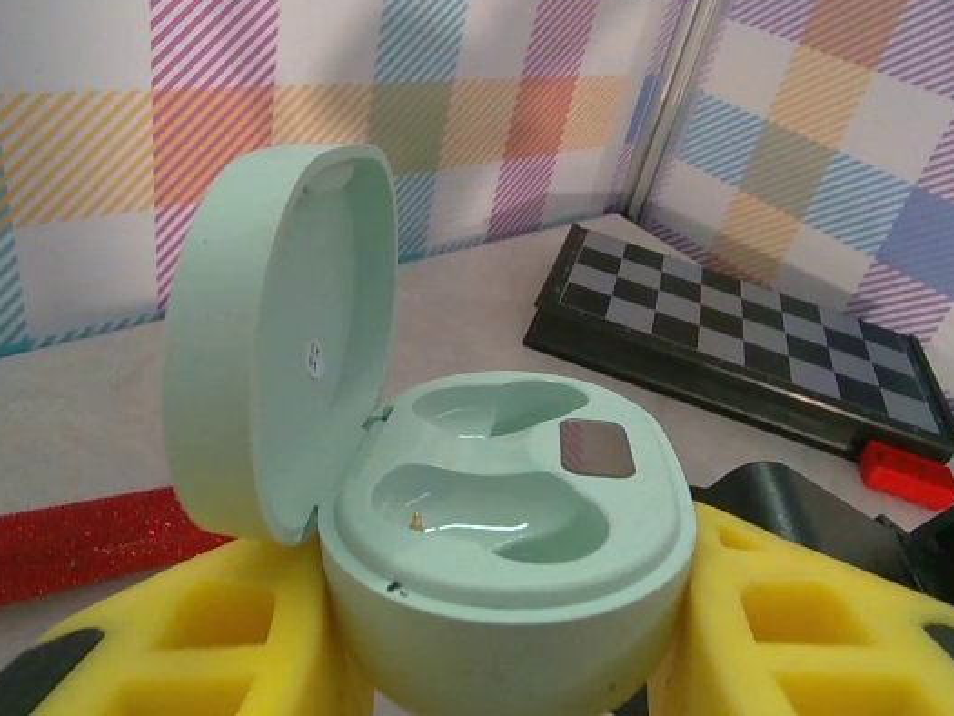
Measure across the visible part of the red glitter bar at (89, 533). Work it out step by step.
Actual span ≈ 3.7 cm
Endpoints: (82, 503), (100, 581)
Span in pixels = √((100 - 82)² + (581 - 503)²) = 80 px
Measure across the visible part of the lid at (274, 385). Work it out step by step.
Actual span ≈ 3.7 cm
Endpoints: (265, 539), (290, 146)
Span in pixels = √((290 - 265)² + (539 - 146)²) = 394 px
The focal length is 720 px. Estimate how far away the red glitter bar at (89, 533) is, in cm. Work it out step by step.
Depth = focal length × actual span / span in pixels = 720 × 3.7 / 80 = 33.3 cm
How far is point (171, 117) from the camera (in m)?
0.484
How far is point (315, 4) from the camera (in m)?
0.516
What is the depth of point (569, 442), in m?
0.086
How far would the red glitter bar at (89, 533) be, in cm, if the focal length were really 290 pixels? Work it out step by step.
Depth = focal length × actual span / span in pixels = 290 × 3.7 / 80 = 13.4 cm
